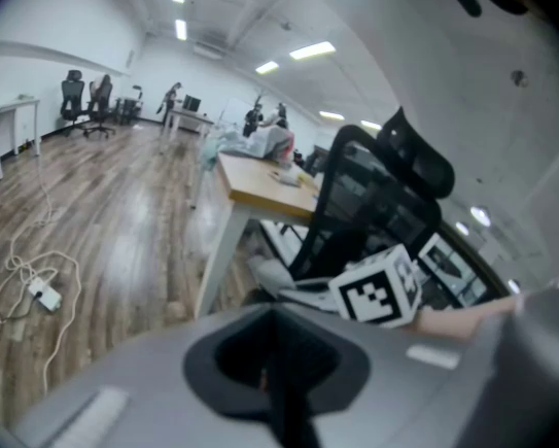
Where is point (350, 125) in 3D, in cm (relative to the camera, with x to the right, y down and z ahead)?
(18.2, -25.1, 33.9)

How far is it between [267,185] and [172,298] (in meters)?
0.789

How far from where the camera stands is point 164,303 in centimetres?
62.7

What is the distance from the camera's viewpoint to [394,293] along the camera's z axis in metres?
0.121

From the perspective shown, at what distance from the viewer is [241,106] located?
411.4cm

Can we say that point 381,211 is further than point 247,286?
No

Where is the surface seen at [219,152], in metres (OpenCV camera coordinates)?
(-0.206, -0.250, 0.490)

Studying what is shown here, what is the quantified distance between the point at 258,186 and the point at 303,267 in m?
0.246

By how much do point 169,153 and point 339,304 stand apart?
3.155m

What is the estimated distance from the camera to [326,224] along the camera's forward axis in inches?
15.48

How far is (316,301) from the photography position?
19.3 cm

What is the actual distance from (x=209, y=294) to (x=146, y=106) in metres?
5.694

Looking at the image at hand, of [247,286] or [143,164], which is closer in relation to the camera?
[247,286]

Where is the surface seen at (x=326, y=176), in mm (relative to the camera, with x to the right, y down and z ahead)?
(117, -117, 367)

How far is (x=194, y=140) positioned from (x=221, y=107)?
146.6 centimetres

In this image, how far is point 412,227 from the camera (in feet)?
1.438

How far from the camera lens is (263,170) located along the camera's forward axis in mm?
541

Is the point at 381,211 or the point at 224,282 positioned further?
the point at 224,282

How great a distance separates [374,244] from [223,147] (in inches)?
23.74

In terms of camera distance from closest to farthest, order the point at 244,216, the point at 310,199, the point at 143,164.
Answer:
1. the point at 244,216
2. the point at 310,199
3. the point at 143,164

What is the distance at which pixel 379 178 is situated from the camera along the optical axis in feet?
1.255

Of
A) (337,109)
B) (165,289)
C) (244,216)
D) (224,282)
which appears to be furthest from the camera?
(337,109)

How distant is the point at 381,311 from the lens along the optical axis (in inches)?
4.87
